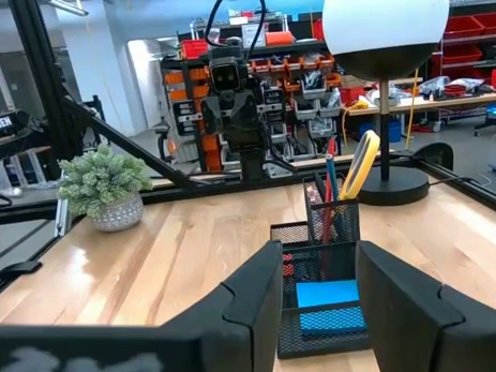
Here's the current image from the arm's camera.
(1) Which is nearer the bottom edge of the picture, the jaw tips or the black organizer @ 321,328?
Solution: the black organizer @ 321,328
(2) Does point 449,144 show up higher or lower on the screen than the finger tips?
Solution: higher
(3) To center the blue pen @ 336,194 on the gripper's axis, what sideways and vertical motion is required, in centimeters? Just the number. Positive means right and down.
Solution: 4.9, 8.4
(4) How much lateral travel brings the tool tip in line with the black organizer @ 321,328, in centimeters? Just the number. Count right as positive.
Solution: 2.4
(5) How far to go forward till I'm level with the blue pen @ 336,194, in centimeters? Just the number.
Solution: 27.8
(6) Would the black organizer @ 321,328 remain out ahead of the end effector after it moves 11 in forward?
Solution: no
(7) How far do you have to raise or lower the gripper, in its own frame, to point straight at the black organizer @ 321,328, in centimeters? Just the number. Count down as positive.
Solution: 17.5
